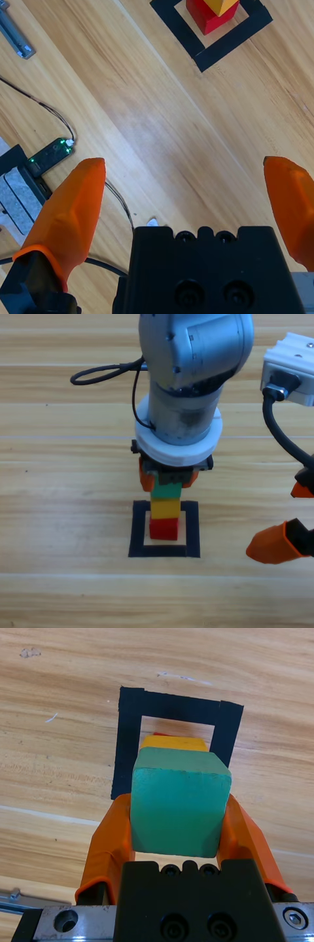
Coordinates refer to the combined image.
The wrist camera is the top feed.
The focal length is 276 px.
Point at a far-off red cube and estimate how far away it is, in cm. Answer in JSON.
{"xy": [206, 15], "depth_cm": 28.0}
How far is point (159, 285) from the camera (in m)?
0.067
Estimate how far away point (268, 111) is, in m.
0.324
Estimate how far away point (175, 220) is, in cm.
33.4
